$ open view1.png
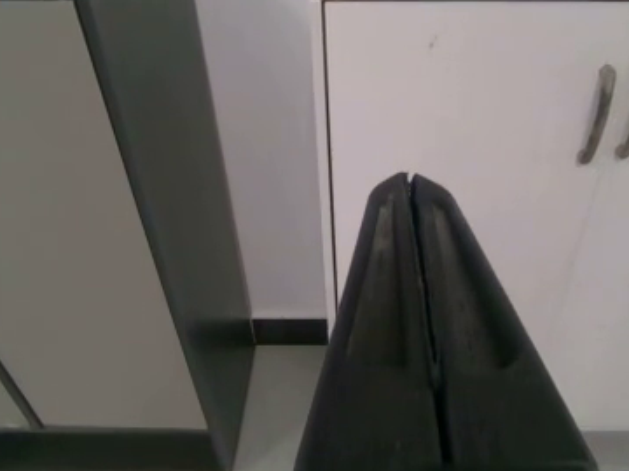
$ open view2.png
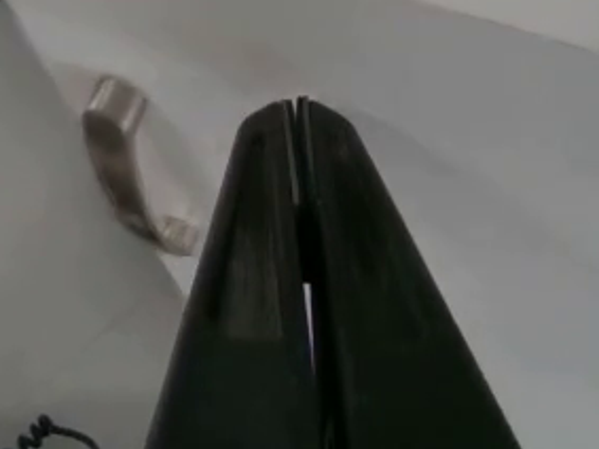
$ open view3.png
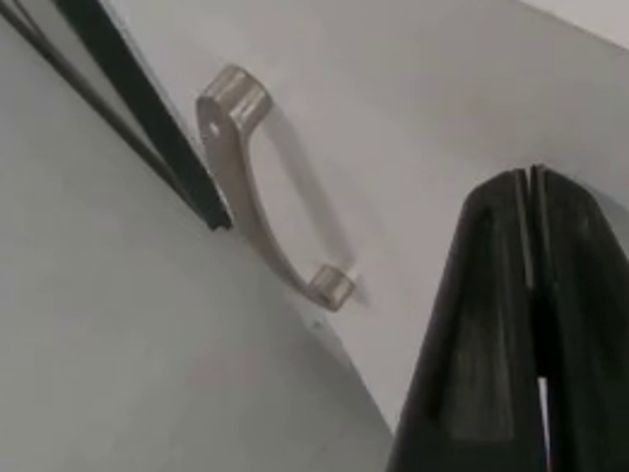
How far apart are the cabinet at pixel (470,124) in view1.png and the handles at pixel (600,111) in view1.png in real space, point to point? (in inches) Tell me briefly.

Looks like 4.0 inches.

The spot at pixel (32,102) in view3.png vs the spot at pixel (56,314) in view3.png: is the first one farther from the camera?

yep

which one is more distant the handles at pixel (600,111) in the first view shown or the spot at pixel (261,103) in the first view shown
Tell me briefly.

The farther one is the spot at pixel (261,103) in the first view shown.

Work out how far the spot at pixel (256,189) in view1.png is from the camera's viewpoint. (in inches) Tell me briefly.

Somewhere near 32.9 inches.

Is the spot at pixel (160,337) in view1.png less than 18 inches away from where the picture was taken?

nope

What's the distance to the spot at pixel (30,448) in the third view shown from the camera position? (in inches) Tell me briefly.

That's 41.4 inches.

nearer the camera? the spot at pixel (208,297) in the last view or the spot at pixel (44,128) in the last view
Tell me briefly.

Going with the spot at pixel (208,297) in the last view.

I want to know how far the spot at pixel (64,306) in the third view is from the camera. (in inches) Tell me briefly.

Estimated at 44.4 inches.

